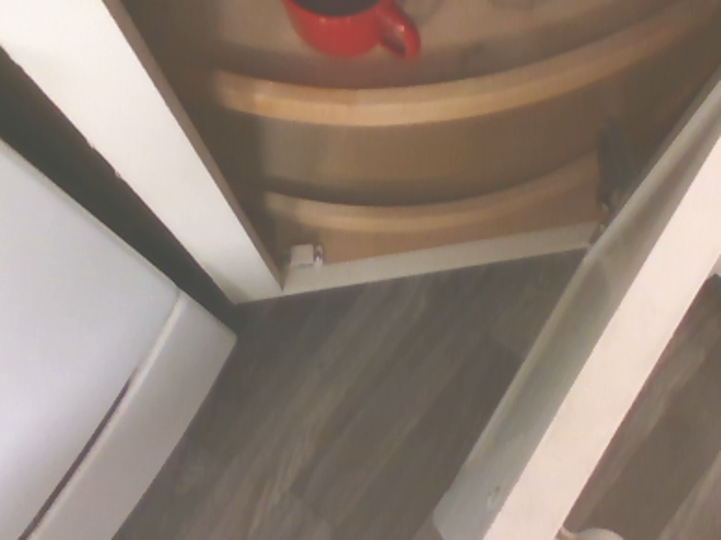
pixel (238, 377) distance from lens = 1.16m
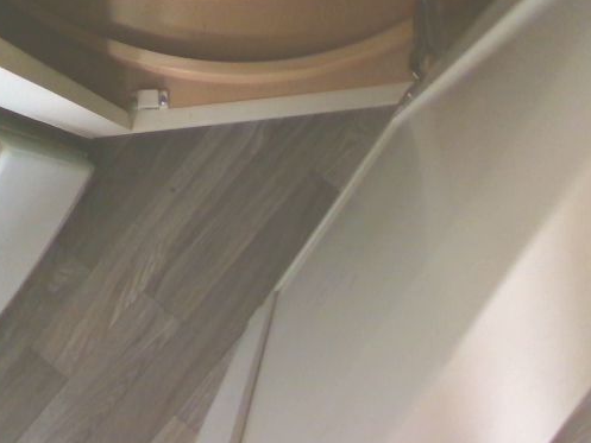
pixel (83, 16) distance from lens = 0.75m
